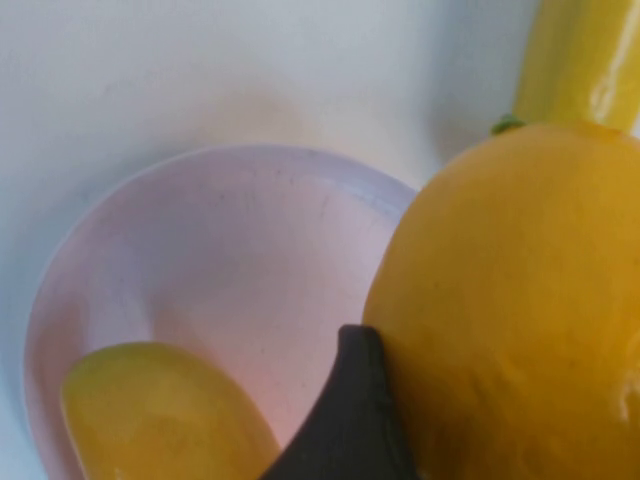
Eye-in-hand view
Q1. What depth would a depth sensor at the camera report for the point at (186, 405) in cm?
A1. 19.8

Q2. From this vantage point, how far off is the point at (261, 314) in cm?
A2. 23.8

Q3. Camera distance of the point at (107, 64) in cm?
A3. 23.3

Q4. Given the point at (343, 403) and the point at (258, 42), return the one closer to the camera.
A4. point at (343, 403)

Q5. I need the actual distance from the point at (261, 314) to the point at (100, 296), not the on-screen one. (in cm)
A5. 6.5

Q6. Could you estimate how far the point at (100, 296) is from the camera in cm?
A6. 24.1

